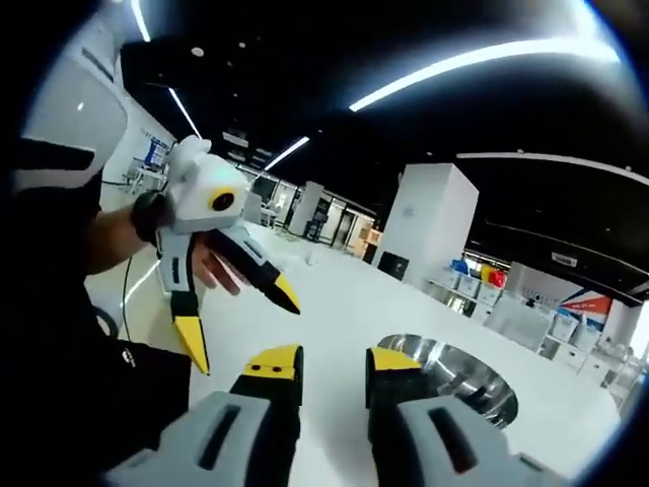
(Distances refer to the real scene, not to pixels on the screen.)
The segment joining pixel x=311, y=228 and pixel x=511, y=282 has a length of 7.03 m.
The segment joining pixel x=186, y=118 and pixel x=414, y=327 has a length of 6.54 m.
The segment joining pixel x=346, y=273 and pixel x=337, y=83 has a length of 2.56 m.
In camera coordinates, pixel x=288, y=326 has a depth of 0.37 m.
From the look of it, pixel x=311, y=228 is 5.53 m from the camera.
